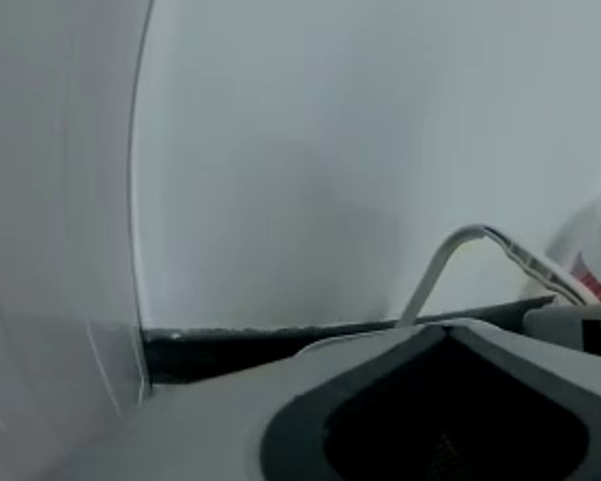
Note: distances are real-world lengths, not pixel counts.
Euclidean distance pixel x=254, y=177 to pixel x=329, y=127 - 0.09 m.
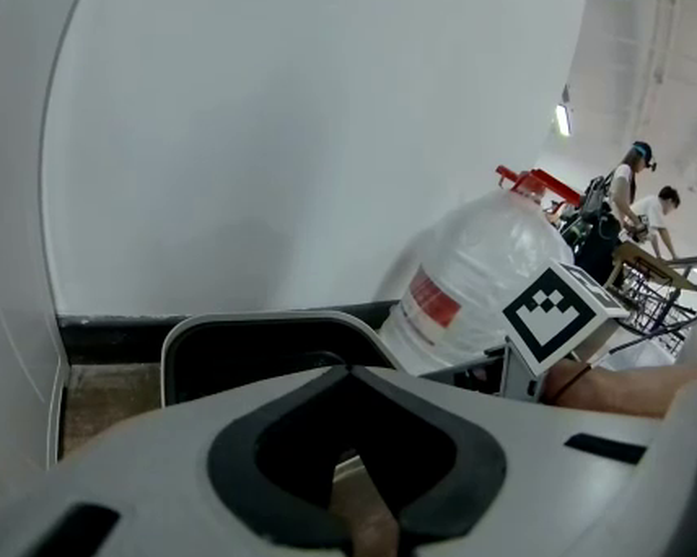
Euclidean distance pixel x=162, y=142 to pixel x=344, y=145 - 0.24 m.
